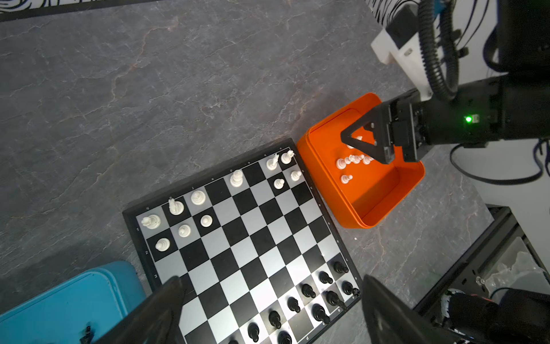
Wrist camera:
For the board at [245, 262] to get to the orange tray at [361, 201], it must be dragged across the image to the right.
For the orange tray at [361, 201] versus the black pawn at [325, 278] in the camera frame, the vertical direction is up.
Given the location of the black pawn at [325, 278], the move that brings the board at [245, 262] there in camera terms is 4.9 inches right, 1.2 inches down and 0.6 inches forward.
